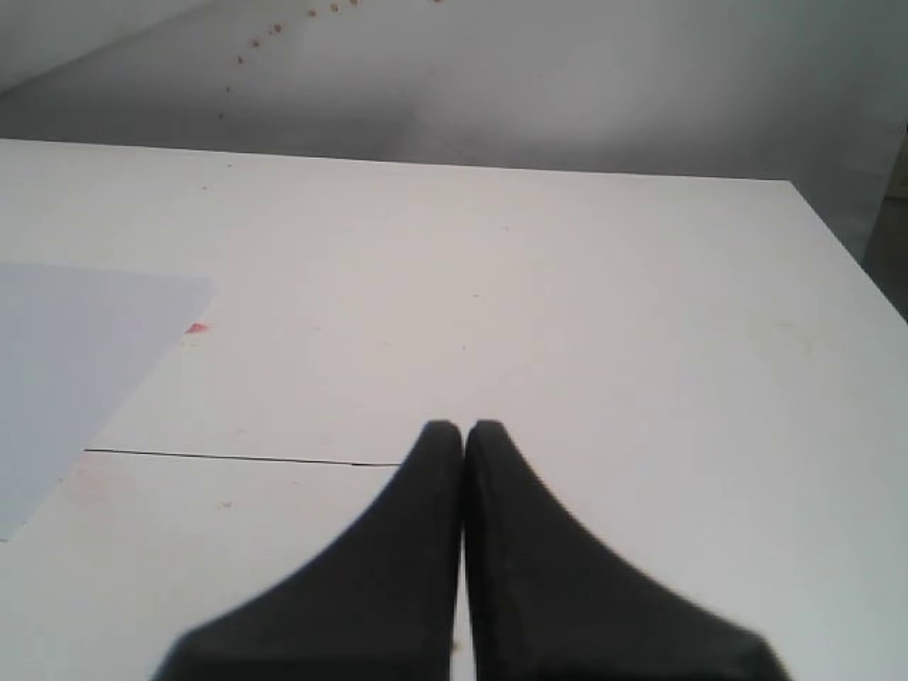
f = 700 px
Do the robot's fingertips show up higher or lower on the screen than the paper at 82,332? Lower.
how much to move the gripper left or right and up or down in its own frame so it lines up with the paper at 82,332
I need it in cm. Left: 22.4 cm; down: 9.1 cm.
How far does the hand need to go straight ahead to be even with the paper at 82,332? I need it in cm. Approx. 30.1 cm.
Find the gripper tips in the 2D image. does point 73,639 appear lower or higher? Lower.
